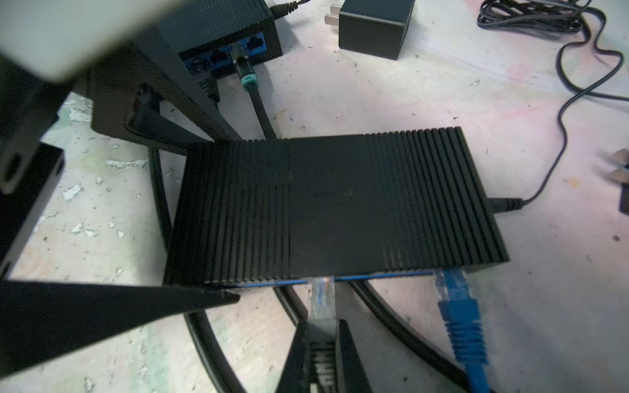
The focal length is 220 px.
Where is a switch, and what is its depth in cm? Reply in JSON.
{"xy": [340, 203], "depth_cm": 10.3}
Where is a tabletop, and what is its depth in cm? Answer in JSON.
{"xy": [374, 102], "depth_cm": 16.1}
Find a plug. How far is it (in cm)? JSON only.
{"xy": [319, 299], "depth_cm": 9.3}
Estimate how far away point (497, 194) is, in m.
0.130
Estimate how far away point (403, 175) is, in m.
0.109
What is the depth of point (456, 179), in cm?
10.6
